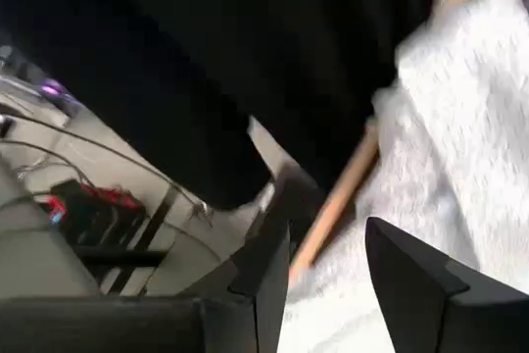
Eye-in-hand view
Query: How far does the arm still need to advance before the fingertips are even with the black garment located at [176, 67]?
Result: approx. 14.4 cm
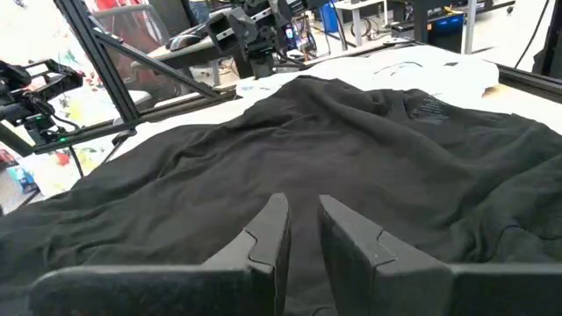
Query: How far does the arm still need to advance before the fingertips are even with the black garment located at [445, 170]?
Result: approx. 16.1 cm
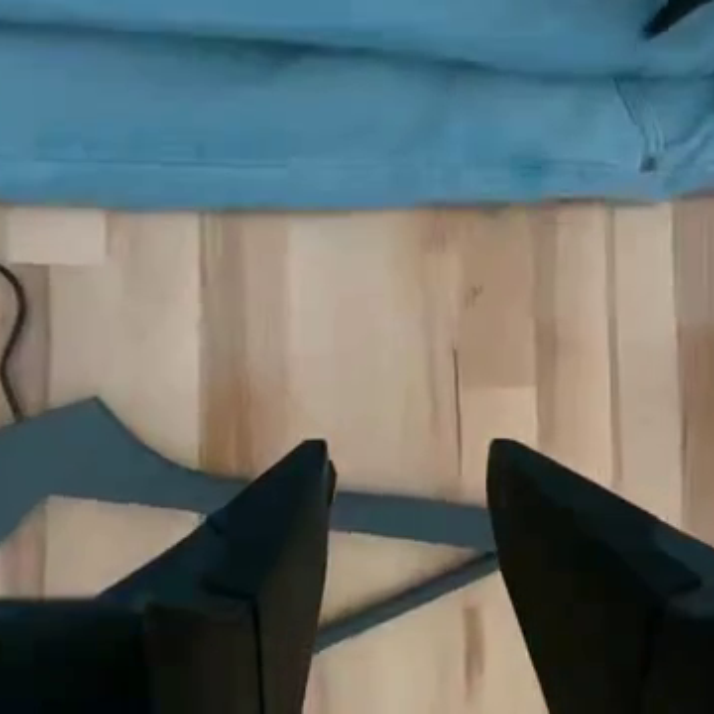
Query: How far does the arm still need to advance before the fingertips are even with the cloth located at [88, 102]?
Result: approx. 23.0 cm
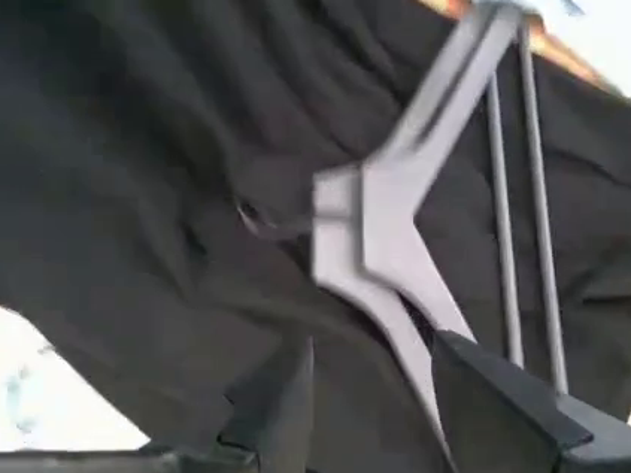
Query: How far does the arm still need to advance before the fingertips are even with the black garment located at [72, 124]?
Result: approx. 23.8 cm
